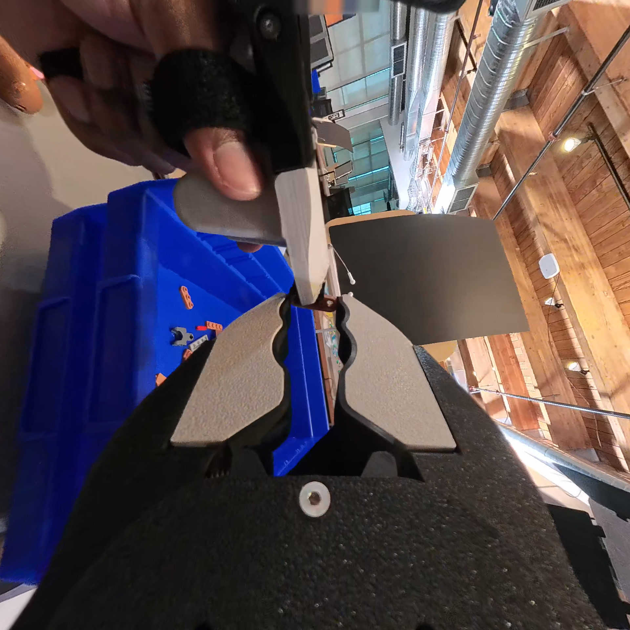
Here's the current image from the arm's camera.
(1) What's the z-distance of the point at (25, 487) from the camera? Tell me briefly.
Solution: The depth of the point at (25, 487) is 13.4 centimetres.
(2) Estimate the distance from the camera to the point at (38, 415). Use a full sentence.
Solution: The distance between the lens and the point at (38, 415) is 14.2 centimetres.
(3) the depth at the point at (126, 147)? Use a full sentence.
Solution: Relative to the camera, the point at (126, 147) sits at a depth of 12.0 centimetres.
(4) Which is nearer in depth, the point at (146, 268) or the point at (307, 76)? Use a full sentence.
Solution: Looking at the point at (146, 268) and the point at (307, 76), what sits nearer the lens is the point at (307, 76).
